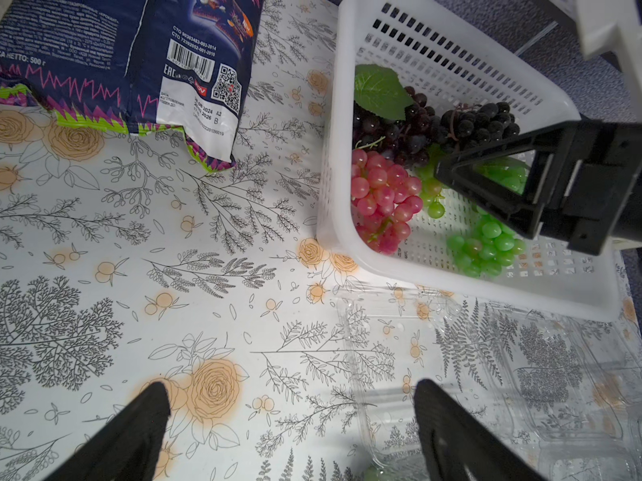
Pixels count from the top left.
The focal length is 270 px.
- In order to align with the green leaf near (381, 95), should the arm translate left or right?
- Right.
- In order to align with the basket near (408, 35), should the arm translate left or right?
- Right.
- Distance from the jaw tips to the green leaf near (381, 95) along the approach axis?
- 23.9cm.
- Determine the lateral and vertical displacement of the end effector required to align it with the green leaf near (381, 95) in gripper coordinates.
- 9.4cm to the right, 8.5cm up.
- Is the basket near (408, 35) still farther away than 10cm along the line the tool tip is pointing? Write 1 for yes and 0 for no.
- 1
